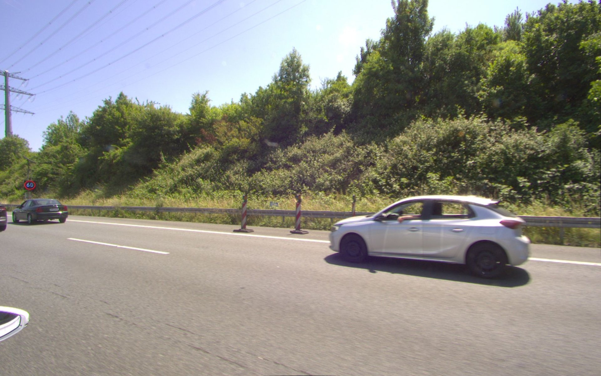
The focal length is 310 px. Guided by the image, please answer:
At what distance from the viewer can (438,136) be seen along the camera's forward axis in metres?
16.3

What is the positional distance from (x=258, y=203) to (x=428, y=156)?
380 inches

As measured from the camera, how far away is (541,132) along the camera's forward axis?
621 inches

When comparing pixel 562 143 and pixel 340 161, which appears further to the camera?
pixel 340 161

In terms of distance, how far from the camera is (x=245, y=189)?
21.7 m

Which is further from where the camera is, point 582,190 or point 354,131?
point 354,131

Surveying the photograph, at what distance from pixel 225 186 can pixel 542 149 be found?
18.5 meters

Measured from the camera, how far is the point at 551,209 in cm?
1029

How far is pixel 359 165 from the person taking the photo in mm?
18682

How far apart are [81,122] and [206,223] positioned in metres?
43.9

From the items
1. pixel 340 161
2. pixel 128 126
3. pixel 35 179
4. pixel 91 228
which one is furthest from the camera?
pixel 35 179

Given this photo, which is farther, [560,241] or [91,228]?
[91,228]

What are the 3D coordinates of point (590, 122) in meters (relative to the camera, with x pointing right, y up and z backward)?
(14.26, 3.38, -15.11)

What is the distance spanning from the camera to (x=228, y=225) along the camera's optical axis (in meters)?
15.5

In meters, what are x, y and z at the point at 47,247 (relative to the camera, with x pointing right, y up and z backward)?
(-7.45, -1.53, -9.03)

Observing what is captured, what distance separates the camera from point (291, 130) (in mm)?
25641

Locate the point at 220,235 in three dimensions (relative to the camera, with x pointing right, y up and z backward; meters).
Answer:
(-3.04, -1.52, -11.66)

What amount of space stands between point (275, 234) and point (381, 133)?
1306 centimetres

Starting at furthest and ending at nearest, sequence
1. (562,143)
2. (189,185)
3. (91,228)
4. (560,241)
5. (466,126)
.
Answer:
(189,185) → (466,126) → (91,228) → (562,143) → (560,241)

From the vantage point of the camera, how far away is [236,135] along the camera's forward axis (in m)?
26.6

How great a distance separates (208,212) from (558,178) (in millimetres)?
16718

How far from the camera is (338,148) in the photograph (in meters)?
21.8

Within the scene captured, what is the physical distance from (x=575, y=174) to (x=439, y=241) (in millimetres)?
10199
